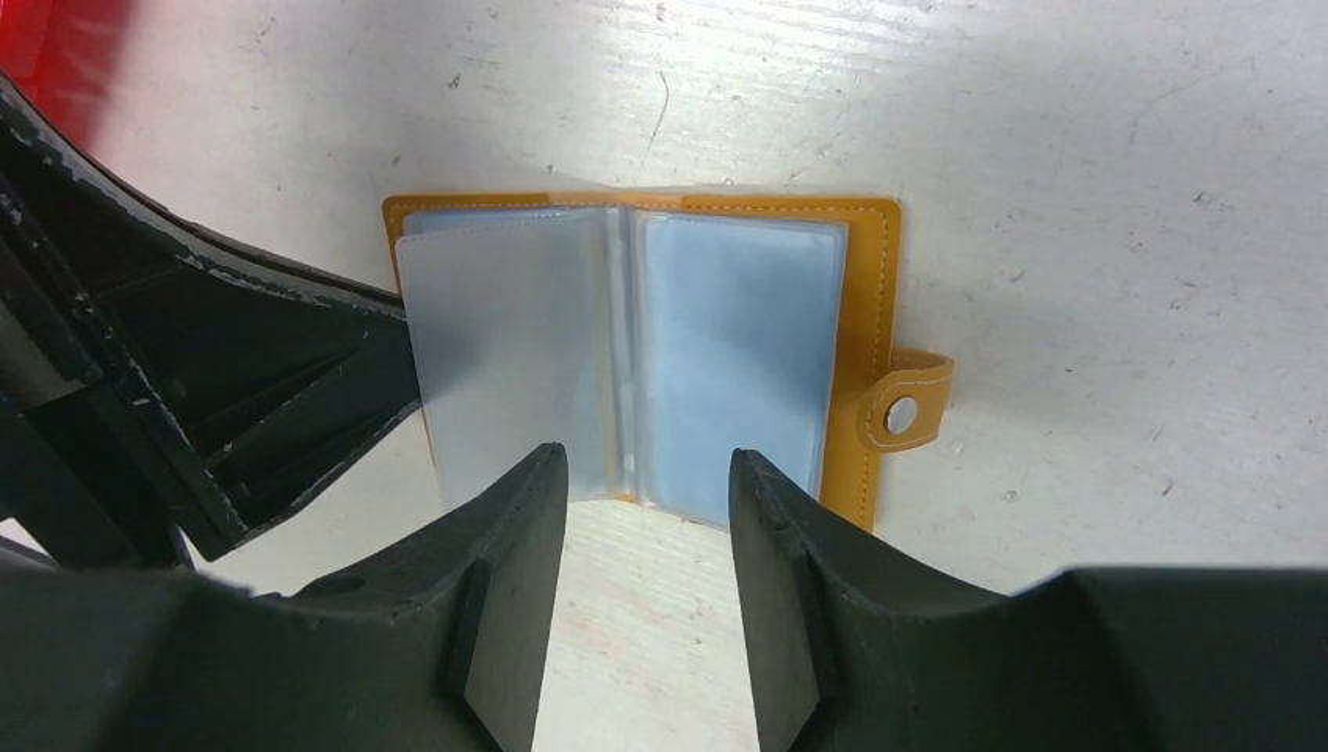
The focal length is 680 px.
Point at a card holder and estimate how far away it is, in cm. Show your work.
Position in the image: (652, 329)
Edges: (417, 357), (951, 363)
Apparent size = sqrt((951 - 417)**2 + (363 - 357)**2) = 534 px
Actual size ~ 14.8 cm
Depth = focal length * actual size / apparent size = 680 * 14.8 / 534 = 18.8 cm
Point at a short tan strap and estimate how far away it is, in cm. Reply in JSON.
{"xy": [901, 408], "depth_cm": 16.4}
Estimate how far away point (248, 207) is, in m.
0.245
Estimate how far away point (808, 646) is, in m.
0.071
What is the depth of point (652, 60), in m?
0.183
